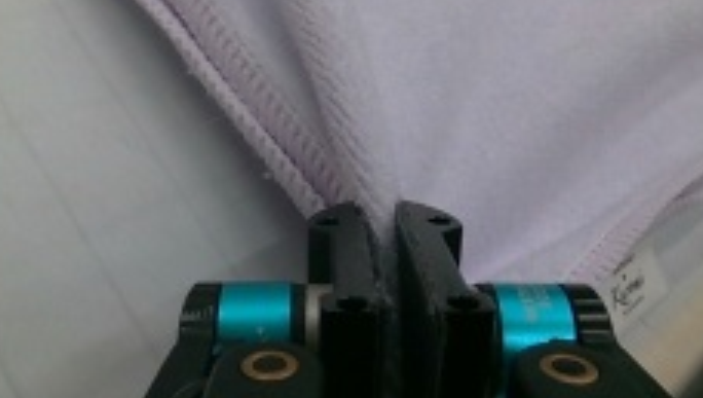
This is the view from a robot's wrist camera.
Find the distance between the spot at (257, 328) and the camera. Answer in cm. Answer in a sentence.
In this image, the depth of the spot at (257, 328) is roughly 8.0 cm.
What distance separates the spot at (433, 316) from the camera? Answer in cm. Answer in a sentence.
The picture puts the spot at (433, 316) at a depth of 7.9 cm.
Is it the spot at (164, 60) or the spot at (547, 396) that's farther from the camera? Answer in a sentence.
Between the spot at (164, 60) and the spot at (547, 396), the greater distance from the camera belongs to the spot at (164, 60).
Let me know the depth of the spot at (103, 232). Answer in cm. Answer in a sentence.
The estimated depth of the spot at (103, 232) from the camera is 11.2 cm.
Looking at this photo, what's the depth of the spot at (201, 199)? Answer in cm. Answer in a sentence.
The camera's distance to the spot at (201, 199) comes out to 12.4 cm.
